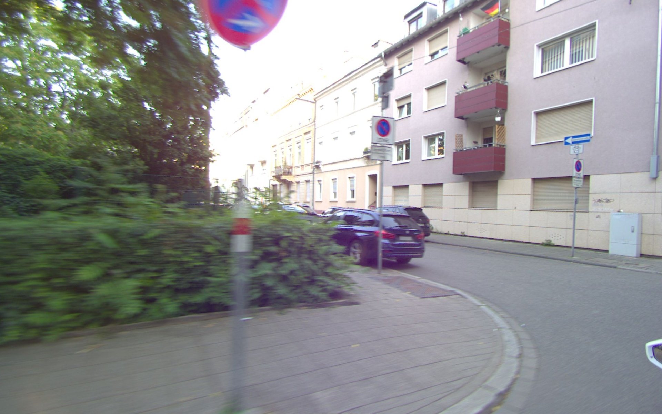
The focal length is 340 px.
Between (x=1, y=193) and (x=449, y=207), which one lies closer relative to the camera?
(x=1, y=193)

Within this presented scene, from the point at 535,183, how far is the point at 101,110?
17721 millimetres

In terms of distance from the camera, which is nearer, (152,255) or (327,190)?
(152,255)

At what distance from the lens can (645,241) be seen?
1137 centimetres

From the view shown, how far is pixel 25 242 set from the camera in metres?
3.24

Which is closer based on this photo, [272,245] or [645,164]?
[272,245]

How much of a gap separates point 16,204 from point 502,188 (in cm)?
2076

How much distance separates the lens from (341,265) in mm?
5565

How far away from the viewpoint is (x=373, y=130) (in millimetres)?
7483

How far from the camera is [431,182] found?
1993 cm

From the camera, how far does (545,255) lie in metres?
11.7

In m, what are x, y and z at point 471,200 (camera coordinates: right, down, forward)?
(7.15, -0.42, 17.62)

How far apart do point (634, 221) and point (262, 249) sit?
43.0ft

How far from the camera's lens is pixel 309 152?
3377 centimetres

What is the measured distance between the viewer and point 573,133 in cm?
1143

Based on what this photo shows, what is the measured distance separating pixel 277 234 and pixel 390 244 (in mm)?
4273

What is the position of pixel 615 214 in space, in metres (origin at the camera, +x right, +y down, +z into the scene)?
(9.79, 0.15, 11.76)

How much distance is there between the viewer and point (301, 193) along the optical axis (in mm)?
35224

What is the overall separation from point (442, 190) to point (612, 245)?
8.23 meters

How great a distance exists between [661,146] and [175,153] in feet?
56.9

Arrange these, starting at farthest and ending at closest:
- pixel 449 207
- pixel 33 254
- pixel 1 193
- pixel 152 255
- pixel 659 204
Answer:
pixel 449 207
pixel 1 193
pixel 659 204
pixel 152 255
pixel 33 254

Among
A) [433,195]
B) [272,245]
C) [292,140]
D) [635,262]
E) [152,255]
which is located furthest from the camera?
[292,140]

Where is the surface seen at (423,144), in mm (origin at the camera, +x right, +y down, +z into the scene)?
(5450, -3778, 20498)
